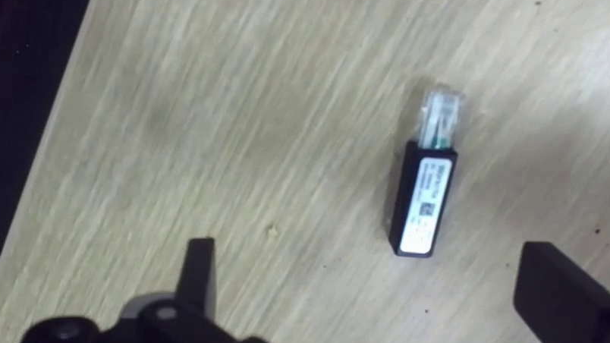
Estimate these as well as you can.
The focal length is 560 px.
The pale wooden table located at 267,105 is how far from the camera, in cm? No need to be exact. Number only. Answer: 18
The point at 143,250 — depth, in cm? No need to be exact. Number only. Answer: 19
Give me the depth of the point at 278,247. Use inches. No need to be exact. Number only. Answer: 8
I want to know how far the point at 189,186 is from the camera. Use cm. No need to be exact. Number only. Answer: 19
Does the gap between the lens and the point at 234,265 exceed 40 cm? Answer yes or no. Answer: no
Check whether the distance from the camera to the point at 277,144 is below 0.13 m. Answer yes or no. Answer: no
